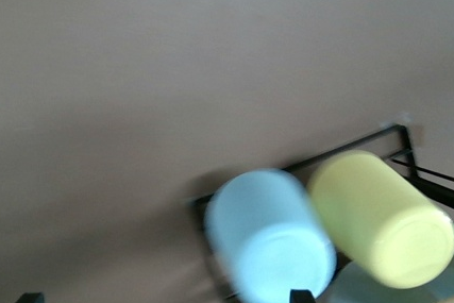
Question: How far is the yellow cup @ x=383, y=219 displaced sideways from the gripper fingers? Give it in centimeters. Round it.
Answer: 13 cm right

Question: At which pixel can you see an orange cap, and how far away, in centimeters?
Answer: This photo doesn't show any orange cap.

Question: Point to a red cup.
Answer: I can't see the red cup here.

